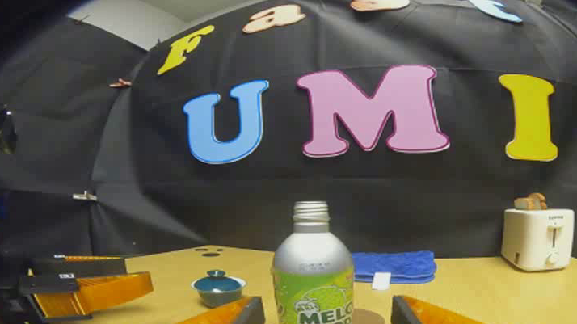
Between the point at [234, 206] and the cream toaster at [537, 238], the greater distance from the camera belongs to the point at [234, 206].
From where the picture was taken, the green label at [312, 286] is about 7.3 in away.
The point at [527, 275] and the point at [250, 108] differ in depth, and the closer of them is the point at [527, 275].
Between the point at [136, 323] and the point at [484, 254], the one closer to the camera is the point at [136, 323].
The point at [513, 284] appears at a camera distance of 11.8 in.
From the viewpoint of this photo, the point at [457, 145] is 21.8 in away.
